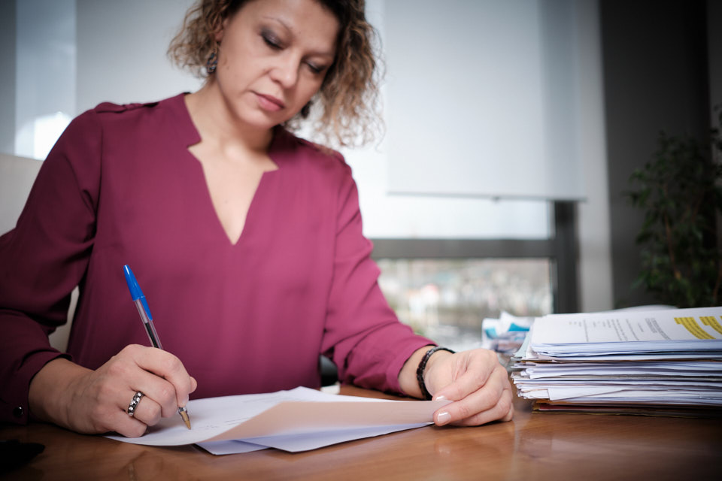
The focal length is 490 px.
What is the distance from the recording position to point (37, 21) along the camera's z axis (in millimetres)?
1635

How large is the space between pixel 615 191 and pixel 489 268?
0.84m

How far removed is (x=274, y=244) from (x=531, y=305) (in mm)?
1971

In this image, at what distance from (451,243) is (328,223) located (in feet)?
4.24

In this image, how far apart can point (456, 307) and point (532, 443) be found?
194 cm

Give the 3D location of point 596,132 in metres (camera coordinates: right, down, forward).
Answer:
(1.27, -0.58, 2.63)

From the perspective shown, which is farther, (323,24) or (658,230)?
(658,230)

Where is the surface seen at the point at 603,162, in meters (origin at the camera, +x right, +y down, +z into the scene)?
(1.31, -0.42, 2.63)

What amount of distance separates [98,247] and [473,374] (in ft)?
2.24

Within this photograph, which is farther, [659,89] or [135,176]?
[659,89]

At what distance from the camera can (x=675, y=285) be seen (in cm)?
216

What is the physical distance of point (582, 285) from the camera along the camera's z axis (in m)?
2.60

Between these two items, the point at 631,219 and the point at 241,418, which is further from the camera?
the point at 631,219

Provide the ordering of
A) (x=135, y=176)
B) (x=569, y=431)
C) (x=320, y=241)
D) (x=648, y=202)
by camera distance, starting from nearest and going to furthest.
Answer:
1. (x=569, y=431)
2. (x=135, y=176)
3. (x=320, y=241)
4. (x=648, y=202)

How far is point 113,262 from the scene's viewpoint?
2.85ft

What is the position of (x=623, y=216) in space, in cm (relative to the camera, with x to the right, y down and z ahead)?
(143, -13, 265)

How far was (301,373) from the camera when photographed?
1.03m

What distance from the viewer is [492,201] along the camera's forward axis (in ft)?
8.25

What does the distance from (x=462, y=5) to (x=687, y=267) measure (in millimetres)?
1656

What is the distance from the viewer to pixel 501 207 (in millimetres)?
2541

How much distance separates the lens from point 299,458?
1.54ft

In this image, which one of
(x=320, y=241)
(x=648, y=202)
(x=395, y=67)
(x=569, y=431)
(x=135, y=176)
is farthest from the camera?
(x=648, y=202)

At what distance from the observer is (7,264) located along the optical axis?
0.74m
